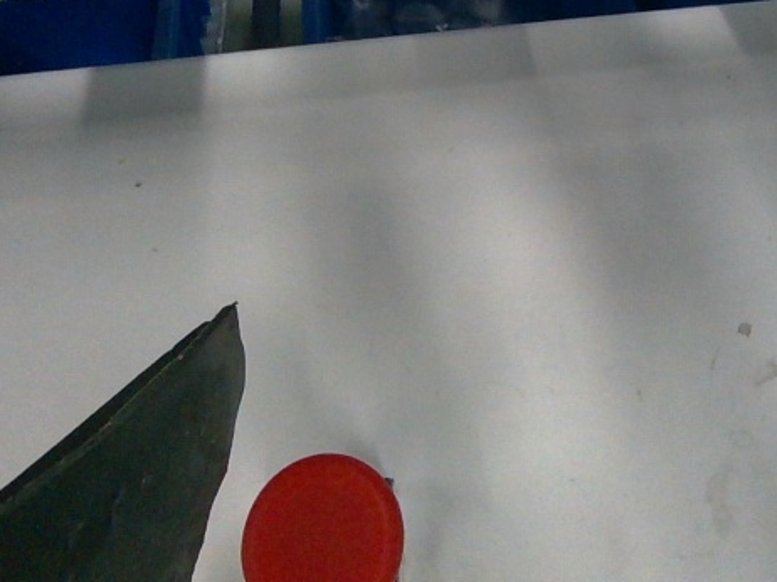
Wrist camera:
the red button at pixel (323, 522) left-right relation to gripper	left
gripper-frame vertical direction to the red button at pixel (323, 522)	down
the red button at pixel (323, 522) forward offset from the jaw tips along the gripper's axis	2 cm
